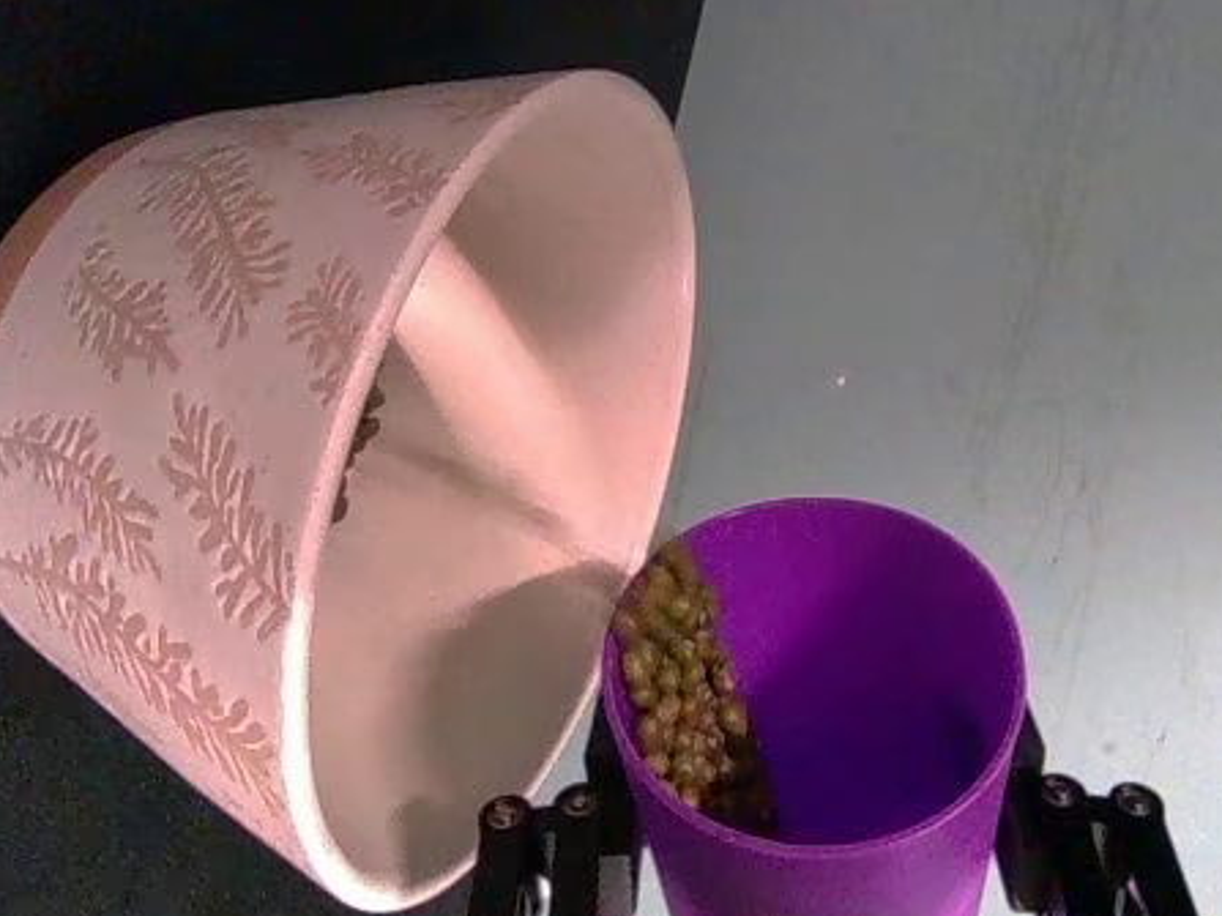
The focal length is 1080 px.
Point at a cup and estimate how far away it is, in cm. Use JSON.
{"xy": [873, 638], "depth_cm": 15.7}
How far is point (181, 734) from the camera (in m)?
0.135
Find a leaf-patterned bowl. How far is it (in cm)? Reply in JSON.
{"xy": [471, 247], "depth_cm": 22.2}
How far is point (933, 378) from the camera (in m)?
0.682
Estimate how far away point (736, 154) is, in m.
0.722
